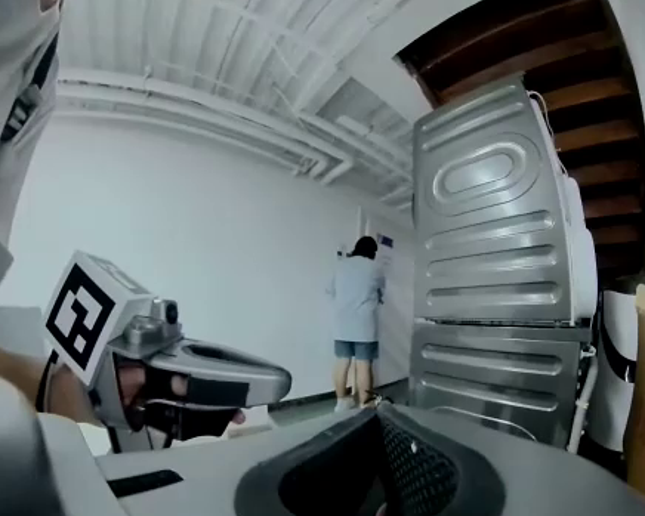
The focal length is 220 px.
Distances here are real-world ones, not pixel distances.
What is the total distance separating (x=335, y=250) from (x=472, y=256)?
69.88 inches

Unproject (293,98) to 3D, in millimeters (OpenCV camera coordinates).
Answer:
(-284, -1315, 1732)

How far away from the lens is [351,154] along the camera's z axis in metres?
2.15

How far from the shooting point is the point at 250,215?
1920 millimetres

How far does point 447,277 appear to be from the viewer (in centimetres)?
59.4

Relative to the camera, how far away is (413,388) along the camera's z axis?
1.992 feet

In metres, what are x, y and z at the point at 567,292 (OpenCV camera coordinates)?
(0.533, 0.053, 0.306)

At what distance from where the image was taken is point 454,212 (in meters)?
0.61

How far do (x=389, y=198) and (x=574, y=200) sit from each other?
237.2 cm

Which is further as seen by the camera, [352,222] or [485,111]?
[352,222]

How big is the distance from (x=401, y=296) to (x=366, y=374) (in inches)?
50.81

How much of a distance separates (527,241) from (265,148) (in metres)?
2.11

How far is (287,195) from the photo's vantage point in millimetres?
2128

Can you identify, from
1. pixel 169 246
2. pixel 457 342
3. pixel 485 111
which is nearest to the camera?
pixel 457 342

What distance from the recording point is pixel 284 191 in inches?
83.53

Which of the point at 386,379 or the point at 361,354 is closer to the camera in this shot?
the point at 361,354

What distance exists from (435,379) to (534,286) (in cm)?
39.4

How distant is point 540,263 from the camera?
373 mm

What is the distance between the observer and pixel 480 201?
0.55 meters

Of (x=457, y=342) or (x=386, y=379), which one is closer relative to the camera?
(x=457, y=342)

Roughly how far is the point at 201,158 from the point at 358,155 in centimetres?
141.7

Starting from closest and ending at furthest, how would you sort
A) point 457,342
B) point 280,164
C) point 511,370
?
point 511,370
point 457,342
point 280,164

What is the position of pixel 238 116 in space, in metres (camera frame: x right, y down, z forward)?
(-0.664, -1.081, 1.621)
